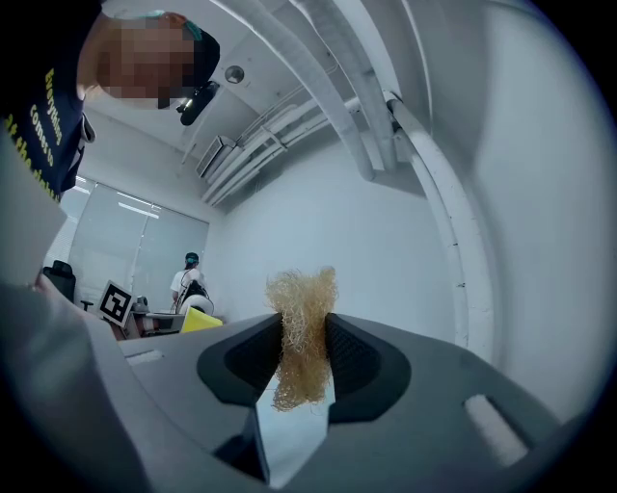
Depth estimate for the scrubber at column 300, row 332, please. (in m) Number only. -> 0.097
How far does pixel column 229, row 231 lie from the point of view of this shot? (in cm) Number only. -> 247.0
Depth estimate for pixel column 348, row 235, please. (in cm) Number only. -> 112.9
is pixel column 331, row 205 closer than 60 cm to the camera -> No
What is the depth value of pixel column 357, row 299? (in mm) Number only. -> 961
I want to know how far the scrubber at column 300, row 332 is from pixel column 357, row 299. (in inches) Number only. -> 39.2
